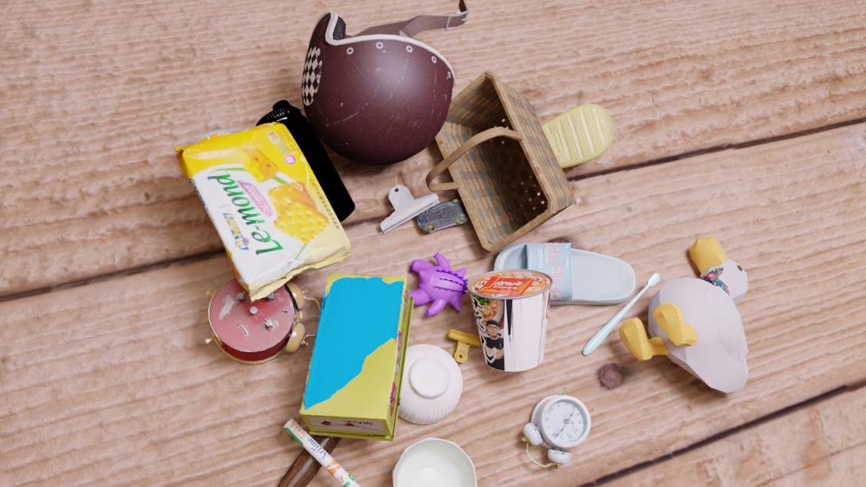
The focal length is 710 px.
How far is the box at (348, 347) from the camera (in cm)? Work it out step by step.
Edges: (365, 275), (343, 437)
True span across the view ~ 22.6 cm
Span in the image = sqrt((365 - 343)**2 + (437 - 275)**2) = 163 px
Depth = focal length * true span / span in the image = 710 * 22.6 / 163 = 98.4 cm
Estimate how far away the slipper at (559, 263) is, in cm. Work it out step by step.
Edges: (493, 269), (634, 270)
True span across the view ~ 22.3 cm
Span in the image = sqrt((634 - 493)**2 + (270 - 269)**2) = 141 px
Depth = focal length * true span / span in the image = 710 * 22.3 / 141 = 112.3 cm
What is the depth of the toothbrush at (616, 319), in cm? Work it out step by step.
Edges: (659, 274), (582, 355)
True span across the view ~ 17.8 cm
Span in the image = sqrt((659 - 582)**2 + (355 - 274)**2) = 112 px
Depth = focal length * true span / span in the image = 710 * 17.8 / 112 = 112.8 cm
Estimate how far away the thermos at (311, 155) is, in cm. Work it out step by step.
Edges: (271, 109), (355, 207)
True span across the view ~ 19.5 cm
Span in the image = sqrt((355 - 271)**2 + (207 - 109)**2) = 129 px
Depth = focal length * true span / span in the image = 710 * 19.5 / 129 = 107.3 cm
